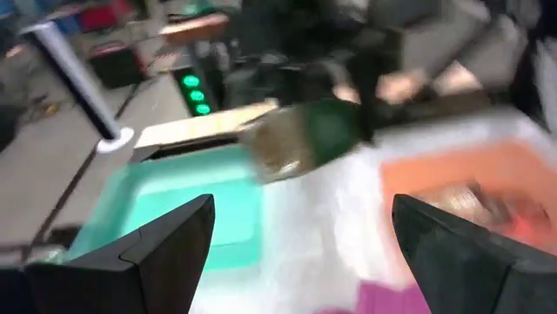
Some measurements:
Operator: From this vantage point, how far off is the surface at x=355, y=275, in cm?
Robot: Approx. 34.5 centimetres.
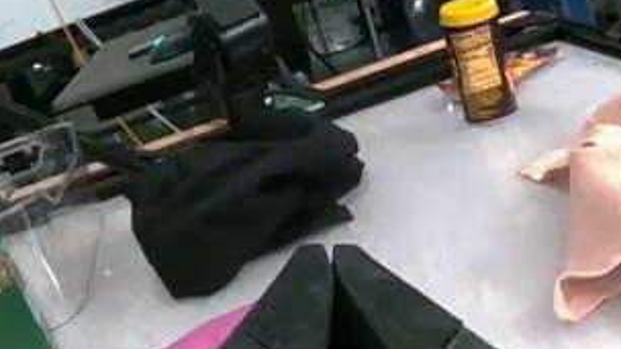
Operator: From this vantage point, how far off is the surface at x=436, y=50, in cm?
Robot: Approx. 82.8 centimetres.
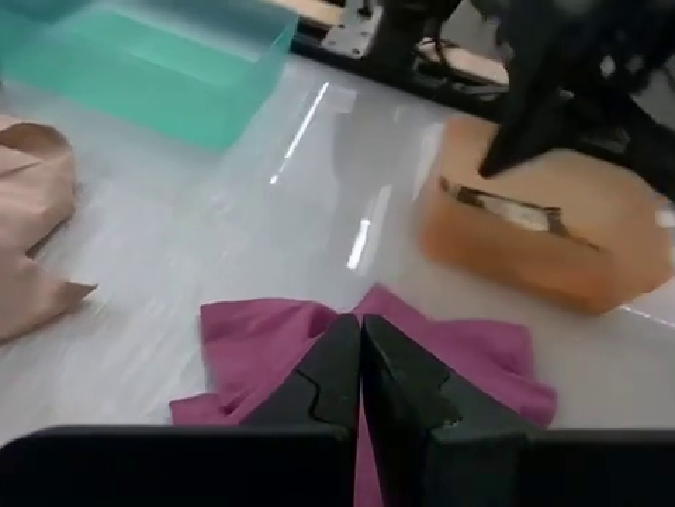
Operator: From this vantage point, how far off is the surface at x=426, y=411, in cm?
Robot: Approx. 6.2 centimetres.
